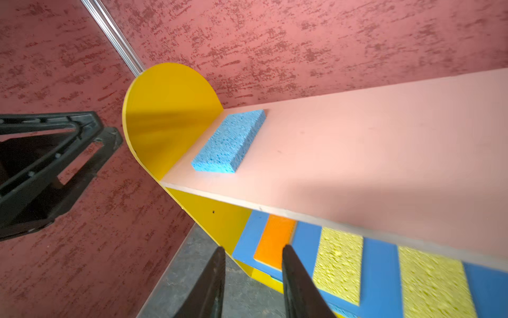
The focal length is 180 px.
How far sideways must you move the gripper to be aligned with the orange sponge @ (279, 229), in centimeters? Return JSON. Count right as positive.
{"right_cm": 7.1}
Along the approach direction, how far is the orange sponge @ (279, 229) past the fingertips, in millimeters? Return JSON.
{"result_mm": 239}
